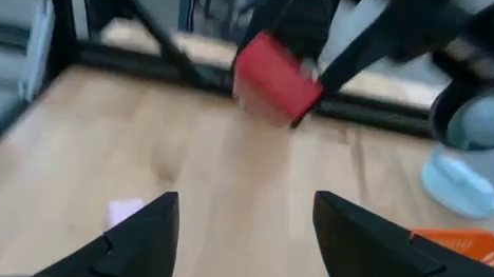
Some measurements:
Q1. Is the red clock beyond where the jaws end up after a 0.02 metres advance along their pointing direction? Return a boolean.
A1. True

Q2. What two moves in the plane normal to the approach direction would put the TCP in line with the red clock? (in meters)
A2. right 0.013, up 0.034

